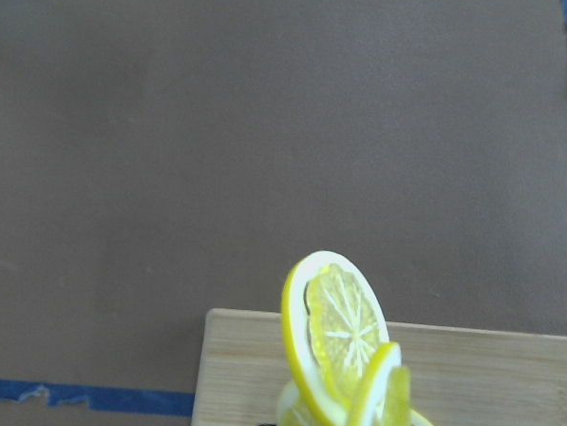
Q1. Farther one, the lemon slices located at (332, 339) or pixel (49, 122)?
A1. Pixel (49, 122)

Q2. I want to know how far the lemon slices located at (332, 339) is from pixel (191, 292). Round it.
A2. About 0.09 m

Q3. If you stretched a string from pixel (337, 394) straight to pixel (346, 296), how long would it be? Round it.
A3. About 0.04 m

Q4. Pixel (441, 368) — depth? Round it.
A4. About 0.18 m

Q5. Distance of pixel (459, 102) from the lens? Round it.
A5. About 0.24 m

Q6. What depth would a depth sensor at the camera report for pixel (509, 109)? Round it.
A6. About 0.24 m

